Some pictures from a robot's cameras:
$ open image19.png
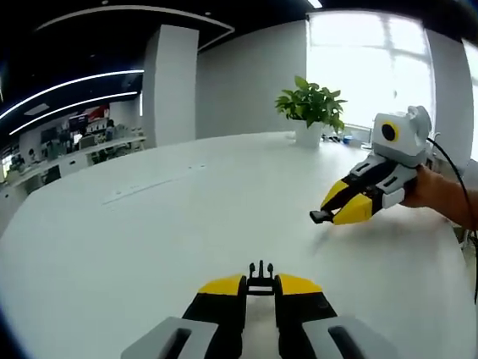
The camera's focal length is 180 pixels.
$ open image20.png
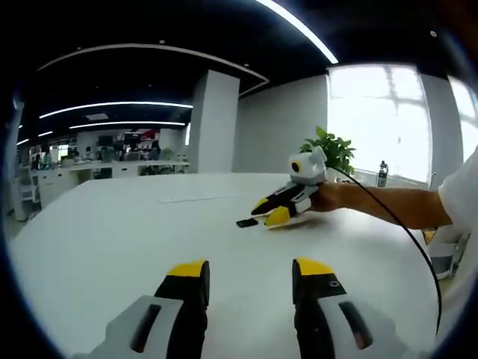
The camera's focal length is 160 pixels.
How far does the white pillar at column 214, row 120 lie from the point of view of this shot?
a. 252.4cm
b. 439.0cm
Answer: a
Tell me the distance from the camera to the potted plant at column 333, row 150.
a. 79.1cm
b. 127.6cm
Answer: a
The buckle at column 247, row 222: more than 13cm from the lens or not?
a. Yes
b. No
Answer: a
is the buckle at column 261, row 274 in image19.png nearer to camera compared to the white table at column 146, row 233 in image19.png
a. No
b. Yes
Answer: b
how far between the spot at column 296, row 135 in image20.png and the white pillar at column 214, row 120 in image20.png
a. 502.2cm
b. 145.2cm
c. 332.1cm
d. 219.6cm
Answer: b
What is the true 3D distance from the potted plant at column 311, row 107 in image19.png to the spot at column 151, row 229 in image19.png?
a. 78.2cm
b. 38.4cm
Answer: a
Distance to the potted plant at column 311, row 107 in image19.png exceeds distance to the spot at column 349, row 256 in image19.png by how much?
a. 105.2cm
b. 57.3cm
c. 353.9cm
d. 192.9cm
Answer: b
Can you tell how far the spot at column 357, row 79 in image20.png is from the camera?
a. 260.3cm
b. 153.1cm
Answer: b
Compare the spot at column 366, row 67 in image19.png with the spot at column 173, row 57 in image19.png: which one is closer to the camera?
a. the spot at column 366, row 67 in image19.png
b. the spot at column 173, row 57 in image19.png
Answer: a
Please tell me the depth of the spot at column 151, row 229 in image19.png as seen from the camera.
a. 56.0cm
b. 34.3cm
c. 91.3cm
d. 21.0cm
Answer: d
